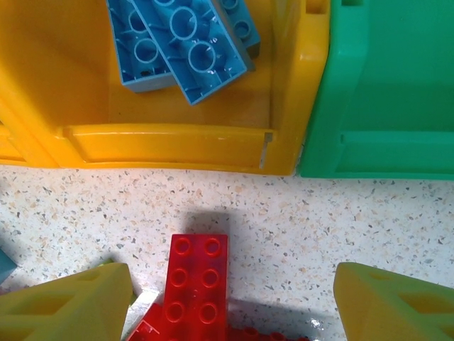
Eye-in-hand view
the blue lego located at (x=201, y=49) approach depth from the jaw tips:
6.7 centimetres
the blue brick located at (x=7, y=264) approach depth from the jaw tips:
6.4 centimetres
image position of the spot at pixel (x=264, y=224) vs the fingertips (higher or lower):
higher
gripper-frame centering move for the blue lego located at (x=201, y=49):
left: 1.4 centimetres, up: 6.7 centimetres
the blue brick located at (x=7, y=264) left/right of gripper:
left
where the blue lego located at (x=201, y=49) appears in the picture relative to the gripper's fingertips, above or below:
above
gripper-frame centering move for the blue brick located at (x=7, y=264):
left: 14.4 centimetres, down: 5.9 centimetres
